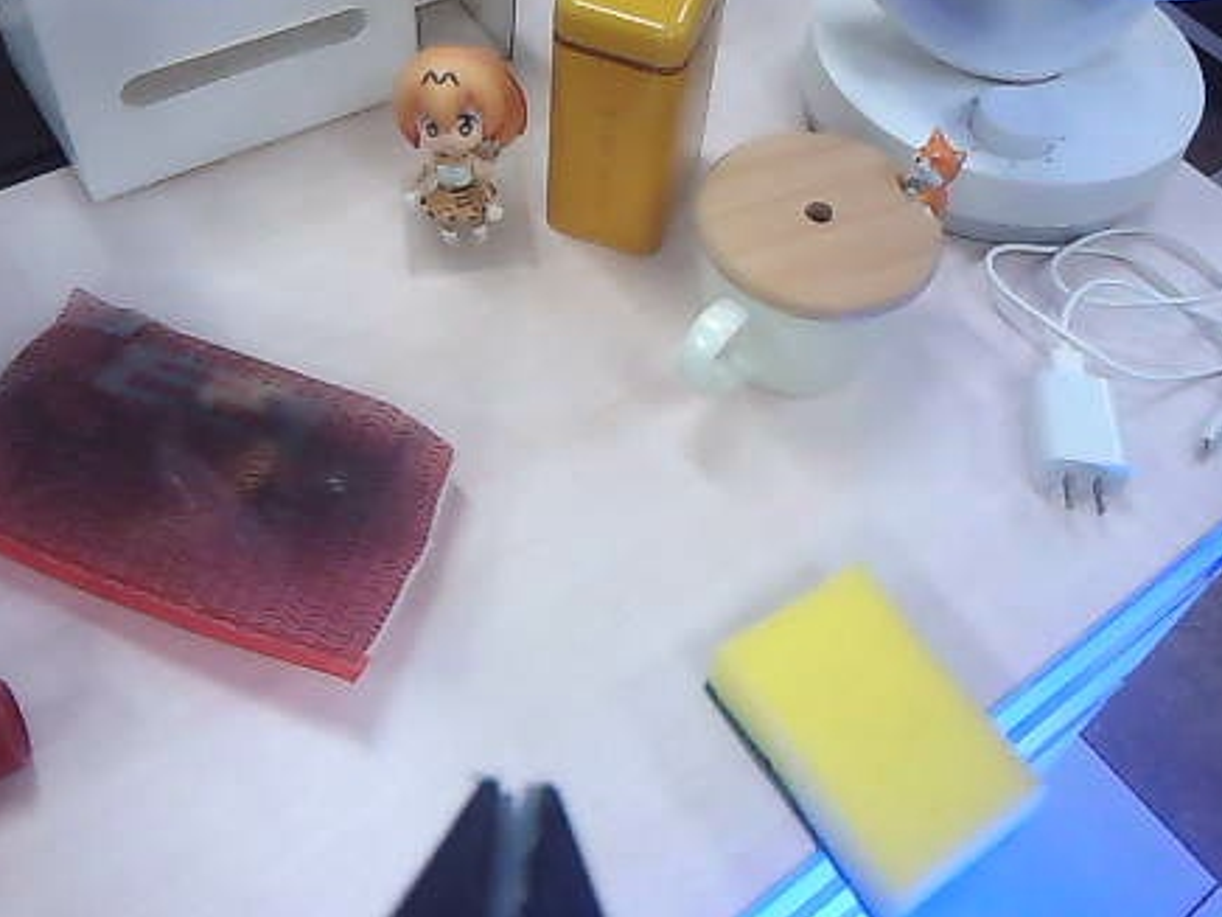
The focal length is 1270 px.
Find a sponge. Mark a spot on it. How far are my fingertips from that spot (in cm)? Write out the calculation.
Where the fingertips would meet: at (516, 805), depth ≈ 9.5 cm
Sponge: at (901, 775), depth ≈ 43.1 cm
Forward = object depth - fingertip depth = 43.1 - 9.5 = 33.6 cm
Right of the fingertips ≈ 9.7 cm
Down from the fingertips ≈ 12.4 cm
Distance = sqrt(forward^2 + right^2 + down^2) = sqrt(33.6^2 + 9.7^2 + 12.4^2) = 37.1 cm
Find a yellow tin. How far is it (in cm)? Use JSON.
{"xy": [637, 12], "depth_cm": 52.4}
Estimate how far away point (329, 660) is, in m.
0.442
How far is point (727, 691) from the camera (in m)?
0.456
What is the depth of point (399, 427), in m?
0.500
